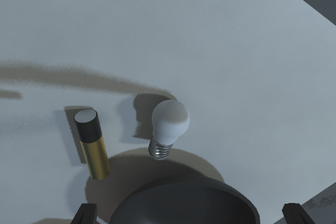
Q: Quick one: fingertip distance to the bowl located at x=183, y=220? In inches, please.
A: 5.2 in
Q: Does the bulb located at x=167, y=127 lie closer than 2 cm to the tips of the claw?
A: no
